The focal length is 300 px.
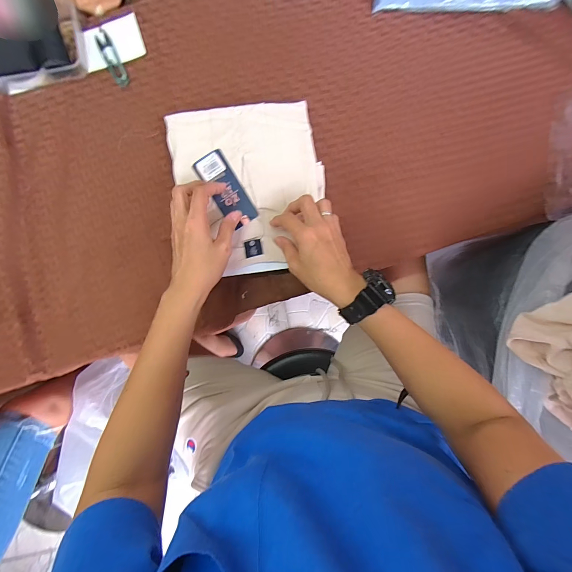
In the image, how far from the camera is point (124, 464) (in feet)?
0.963

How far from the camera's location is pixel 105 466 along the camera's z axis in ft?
0.976

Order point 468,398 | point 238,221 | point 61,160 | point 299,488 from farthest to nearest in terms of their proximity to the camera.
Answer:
point 61,160 → point 238,221 → point 468,398 → point 299,488

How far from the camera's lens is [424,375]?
0.322 meters

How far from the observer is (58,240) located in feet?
1.484

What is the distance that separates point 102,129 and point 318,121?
343mm

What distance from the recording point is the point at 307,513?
227 millimetres

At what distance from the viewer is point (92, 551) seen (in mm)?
237

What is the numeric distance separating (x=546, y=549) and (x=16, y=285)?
2.038ft

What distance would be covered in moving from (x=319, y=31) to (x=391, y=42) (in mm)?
119

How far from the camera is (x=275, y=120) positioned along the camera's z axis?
440 millimetres

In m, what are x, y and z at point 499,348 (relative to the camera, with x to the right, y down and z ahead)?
(0.287, 0.084, 0.401)

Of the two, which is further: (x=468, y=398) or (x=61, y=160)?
(x=61, y=160)

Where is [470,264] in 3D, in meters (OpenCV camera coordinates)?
(0.341, -0.039, 0.550)

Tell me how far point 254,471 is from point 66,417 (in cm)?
62.8

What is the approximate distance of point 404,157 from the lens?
1.529 ft

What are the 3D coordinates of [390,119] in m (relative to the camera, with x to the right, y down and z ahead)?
(0.167, -0.265, 0.475)

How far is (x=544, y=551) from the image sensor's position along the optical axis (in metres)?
0.172

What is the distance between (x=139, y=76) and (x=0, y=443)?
2.382 feet

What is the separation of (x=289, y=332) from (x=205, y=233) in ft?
2.829

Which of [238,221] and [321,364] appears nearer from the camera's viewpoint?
[238,221]

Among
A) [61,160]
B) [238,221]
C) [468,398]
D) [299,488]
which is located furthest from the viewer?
[61,160]

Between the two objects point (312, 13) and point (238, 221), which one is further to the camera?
point (312, 13)
